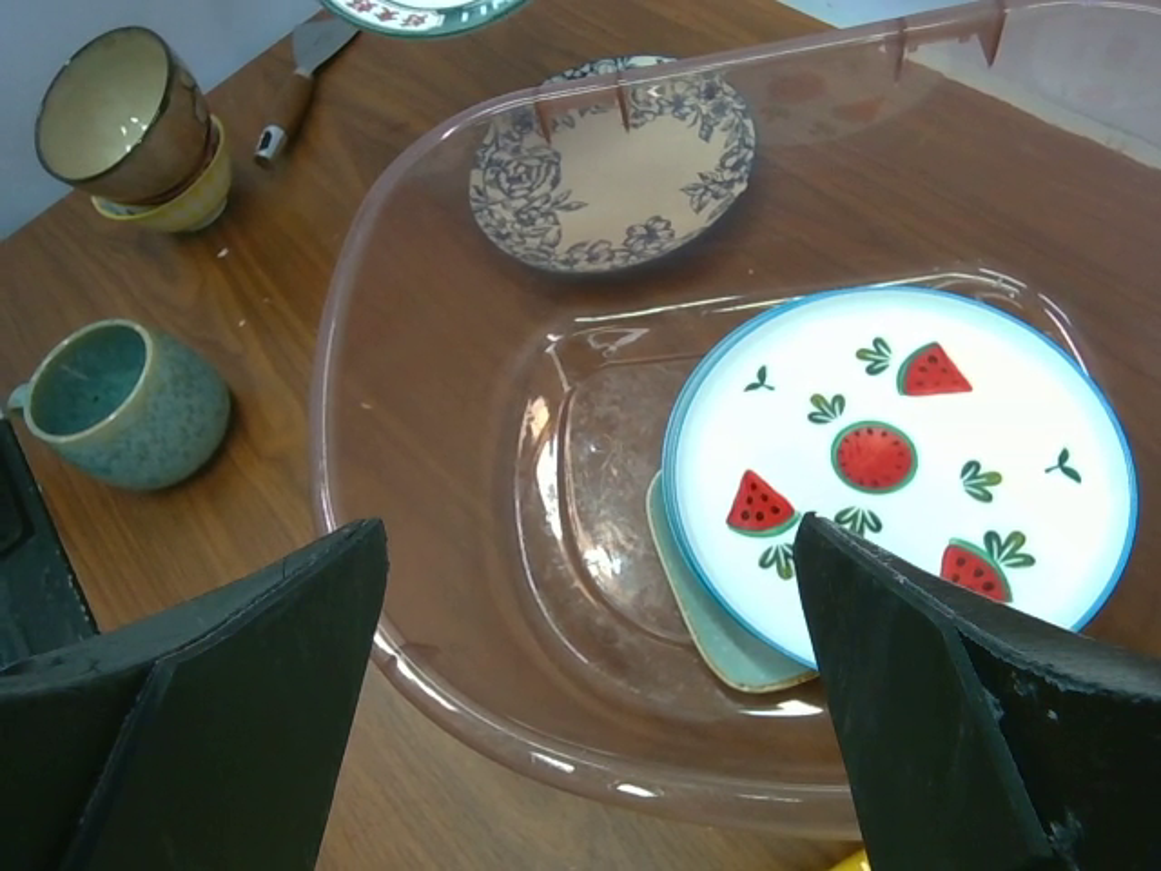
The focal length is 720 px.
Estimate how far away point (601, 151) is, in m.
0.388
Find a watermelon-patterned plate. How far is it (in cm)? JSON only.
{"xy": [913, 416], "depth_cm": 35.8}
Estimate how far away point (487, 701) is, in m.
0.240
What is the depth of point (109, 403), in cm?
50.9
